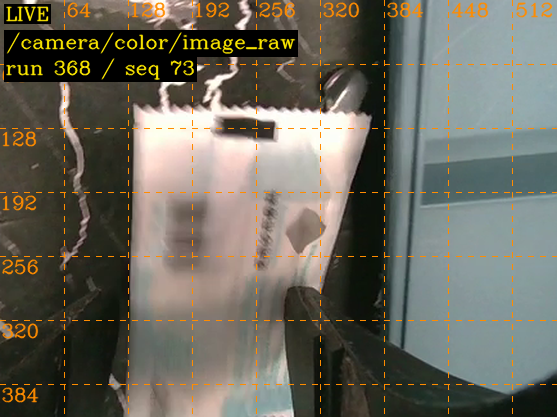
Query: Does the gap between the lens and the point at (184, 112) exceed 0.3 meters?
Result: nope
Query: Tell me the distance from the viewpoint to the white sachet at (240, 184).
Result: about 0.132 meters
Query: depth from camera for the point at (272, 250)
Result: about 0.140 meters
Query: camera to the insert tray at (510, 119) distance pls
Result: about 0.134 meters
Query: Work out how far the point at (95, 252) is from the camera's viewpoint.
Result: about 0.144 meters
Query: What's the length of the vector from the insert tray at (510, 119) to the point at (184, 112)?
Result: about 0.082 meters
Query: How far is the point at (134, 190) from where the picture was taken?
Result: about 0.136 meters
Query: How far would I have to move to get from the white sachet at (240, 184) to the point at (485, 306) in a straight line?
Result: about 0.085 meters
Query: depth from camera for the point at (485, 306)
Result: about 0.157 meters
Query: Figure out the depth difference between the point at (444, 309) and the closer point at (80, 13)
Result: about 0.038 meters
